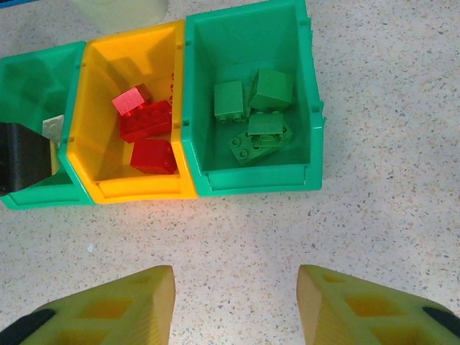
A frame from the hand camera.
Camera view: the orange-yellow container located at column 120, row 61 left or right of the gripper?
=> From what I can see, left.
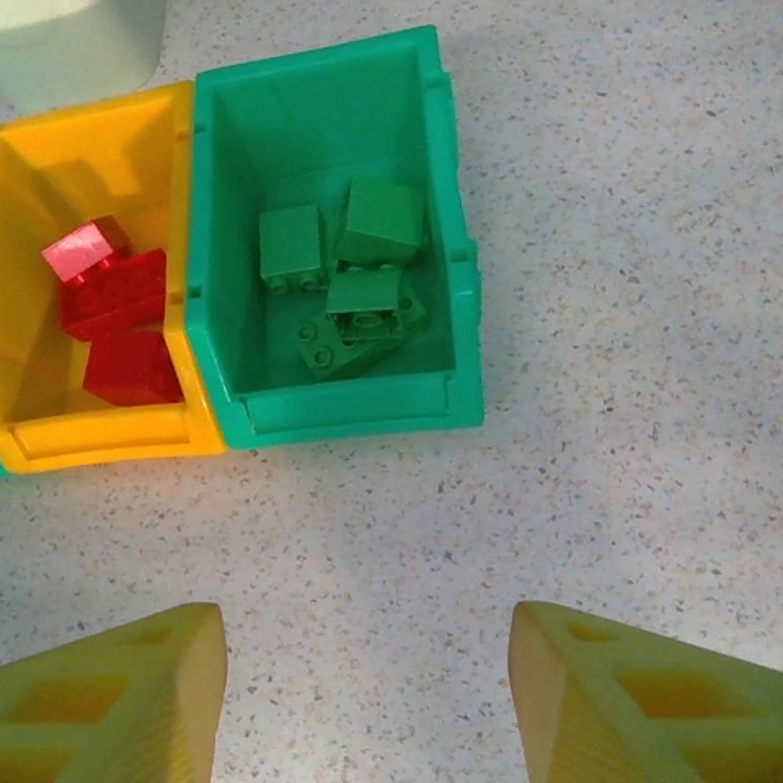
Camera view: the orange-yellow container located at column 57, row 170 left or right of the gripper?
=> From what I can see, left.
